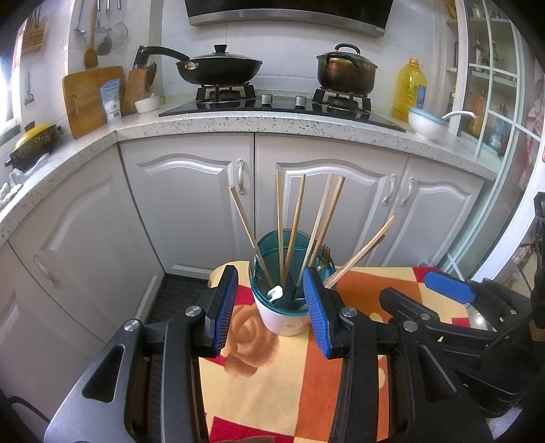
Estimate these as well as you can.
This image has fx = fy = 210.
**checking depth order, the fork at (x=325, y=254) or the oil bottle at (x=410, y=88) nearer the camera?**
The fork.

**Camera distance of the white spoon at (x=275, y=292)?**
About 23.4 centimeters.

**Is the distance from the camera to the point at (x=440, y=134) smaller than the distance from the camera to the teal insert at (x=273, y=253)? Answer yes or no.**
No.

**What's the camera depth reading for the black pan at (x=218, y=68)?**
About 52.0 centimeters.

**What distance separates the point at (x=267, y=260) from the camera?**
About 30.6 centimeters.

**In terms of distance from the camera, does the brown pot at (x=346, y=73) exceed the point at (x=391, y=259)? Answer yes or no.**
No.

